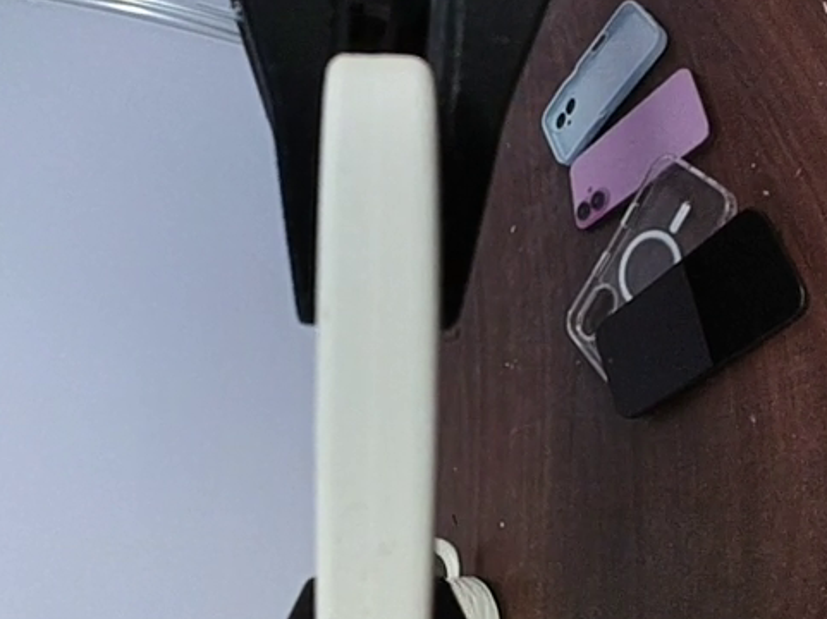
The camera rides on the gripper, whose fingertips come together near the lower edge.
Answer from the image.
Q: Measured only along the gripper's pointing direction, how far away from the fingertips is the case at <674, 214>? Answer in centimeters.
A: 28.2 cm
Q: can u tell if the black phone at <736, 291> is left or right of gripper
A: right
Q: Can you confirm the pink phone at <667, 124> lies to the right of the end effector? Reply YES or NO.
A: YES
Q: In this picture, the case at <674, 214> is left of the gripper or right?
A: right
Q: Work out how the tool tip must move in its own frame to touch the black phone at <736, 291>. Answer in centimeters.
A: right by 20.1 cm; down by 2.2 cm; forward by 19.8 cm
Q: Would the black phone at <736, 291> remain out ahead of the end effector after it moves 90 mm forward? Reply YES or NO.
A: YES
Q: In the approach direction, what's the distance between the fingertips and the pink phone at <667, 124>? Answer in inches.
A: 12.7 in
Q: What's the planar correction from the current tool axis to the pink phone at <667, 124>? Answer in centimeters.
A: right by 20.7 cm; up by 5.4 cm
